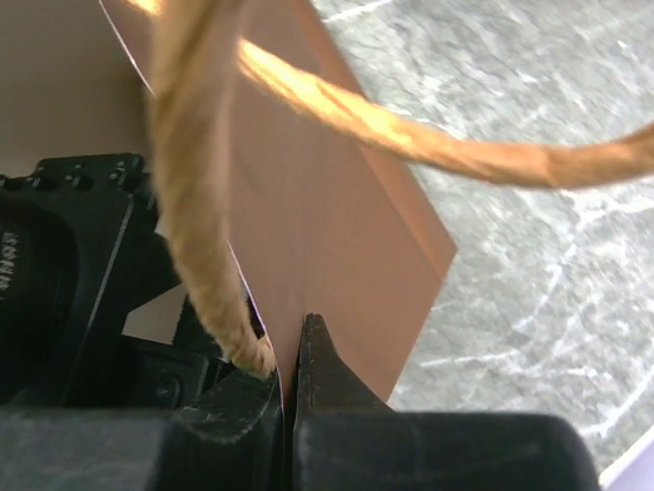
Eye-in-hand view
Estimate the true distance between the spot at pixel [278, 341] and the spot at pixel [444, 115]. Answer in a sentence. That's roughly 31.3 cm.
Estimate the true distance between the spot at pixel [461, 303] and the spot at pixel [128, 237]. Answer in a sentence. That's roughly 31.3 cm.
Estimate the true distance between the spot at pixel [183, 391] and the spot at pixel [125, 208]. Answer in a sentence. That's roughly 5.0 cm.
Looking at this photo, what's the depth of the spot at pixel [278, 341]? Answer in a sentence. The depth is 11.2 cm.
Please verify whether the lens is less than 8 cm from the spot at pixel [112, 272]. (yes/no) no
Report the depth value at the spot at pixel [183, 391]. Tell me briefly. Around 12.3 cm.
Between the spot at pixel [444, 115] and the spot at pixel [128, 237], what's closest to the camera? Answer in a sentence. Pretty sure it's the spot at pixel [128, 237].
